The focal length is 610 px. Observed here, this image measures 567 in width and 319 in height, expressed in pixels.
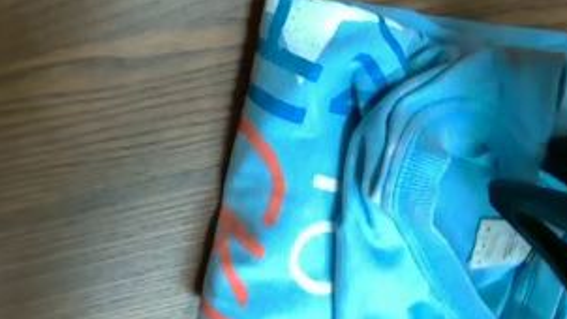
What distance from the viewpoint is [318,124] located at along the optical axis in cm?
29.5

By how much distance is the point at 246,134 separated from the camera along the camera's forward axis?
11.65 inches

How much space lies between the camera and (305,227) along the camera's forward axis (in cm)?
30.9

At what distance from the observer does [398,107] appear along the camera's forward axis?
28.6cm

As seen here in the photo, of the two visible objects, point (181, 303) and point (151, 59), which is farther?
point (181, 303)

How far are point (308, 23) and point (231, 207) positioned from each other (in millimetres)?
97

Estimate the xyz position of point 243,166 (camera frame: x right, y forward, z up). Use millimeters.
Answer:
(-21, 300, -3)

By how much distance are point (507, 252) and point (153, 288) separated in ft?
0.613

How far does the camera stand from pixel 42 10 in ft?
0.876

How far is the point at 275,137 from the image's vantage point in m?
0.292

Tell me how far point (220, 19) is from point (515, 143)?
149mm

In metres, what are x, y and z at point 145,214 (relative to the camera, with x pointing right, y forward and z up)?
(-0.072, 0.312, -0.029)

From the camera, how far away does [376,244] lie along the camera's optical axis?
0.313m

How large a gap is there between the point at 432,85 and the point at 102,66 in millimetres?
153

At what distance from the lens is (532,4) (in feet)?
1.103

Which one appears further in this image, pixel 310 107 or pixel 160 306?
pixel 160 306

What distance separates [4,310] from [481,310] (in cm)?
24.2

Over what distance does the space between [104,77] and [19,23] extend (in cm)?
4.6

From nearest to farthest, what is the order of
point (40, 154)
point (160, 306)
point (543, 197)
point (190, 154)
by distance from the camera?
point (543, 197)
point (40, 154)
point (190, 154)
point (160, 306)

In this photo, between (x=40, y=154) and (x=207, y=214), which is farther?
(x=207, y=214)

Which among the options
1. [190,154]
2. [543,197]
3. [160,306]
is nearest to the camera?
[543,197]

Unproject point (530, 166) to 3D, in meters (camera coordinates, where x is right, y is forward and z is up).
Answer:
(0.111, 0.294, -0.003)

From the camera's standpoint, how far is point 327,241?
12.36 inches
